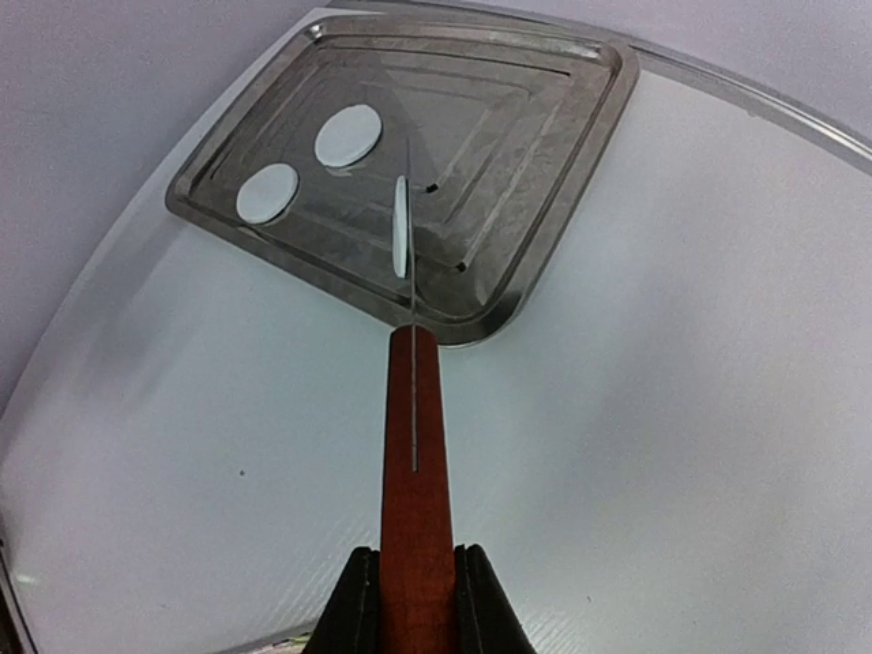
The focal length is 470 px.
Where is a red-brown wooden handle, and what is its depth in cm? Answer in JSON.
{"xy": [416, 566], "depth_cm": 7.8}
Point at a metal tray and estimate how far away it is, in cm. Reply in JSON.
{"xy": [500, 116], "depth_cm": 29.3}
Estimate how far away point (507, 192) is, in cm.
26.7
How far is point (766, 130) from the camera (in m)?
0.228
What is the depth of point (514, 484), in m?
0.209
